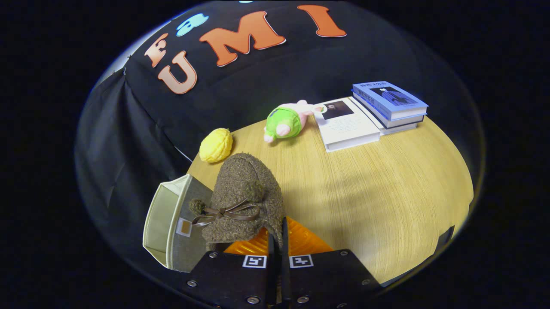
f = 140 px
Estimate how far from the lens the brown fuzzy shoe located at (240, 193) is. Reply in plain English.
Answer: From the viewpoint of this photo, the brown fuzzy shoe located at (240, 193) is 12.8 cm away.
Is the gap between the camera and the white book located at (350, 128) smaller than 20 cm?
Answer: Nope.
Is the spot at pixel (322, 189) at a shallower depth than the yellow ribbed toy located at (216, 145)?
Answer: Yep.
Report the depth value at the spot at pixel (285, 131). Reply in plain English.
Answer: From where the picture was taken, the spot at pixel (285, 131) is about 38.0 cm away.
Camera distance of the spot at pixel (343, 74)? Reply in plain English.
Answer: The distance from the camera to the spot at pixel (343, 74) is 48.5 cm.
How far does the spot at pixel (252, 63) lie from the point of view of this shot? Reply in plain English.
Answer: The spot at pixel (252, 63) appears at a camera distance of 48.9 cm.
